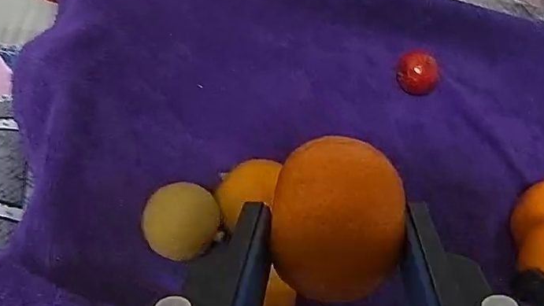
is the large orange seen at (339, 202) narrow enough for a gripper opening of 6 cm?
yes
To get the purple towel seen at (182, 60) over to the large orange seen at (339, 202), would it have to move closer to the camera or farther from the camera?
closer
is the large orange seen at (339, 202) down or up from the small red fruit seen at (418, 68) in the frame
down
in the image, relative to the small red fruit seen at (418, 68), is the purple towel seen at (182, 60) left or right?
left
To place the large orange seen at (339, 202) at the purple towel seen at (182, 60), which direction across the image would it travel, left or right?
left
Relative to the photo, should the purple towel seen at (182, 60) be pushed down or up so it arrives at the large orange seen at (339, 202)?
down
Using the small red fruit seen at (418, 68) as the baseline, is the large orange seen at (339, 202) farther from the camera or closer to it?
closer
